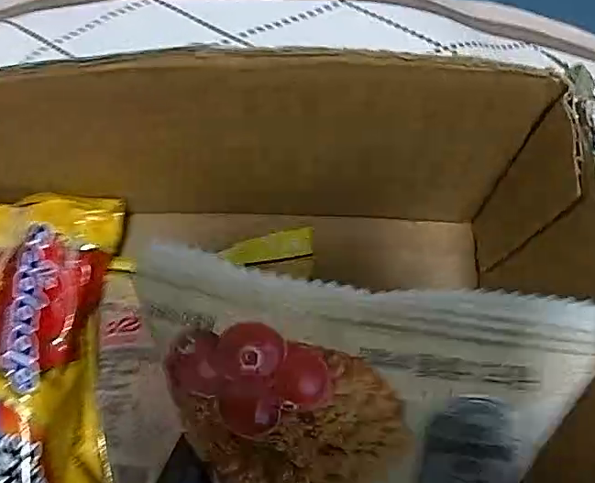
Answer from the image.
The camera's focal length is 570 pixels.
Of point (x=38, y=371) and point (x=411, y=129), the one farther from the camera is point (x=38, y=371).
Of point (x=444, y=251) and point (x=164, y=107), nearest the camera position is point (x=164, y=107).
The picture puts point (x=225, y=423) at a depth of 98 millimeters.
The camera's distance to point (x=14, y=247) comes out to 218 millimeters.
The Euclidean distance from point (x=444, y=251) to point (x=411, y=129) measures 73 millimeters.
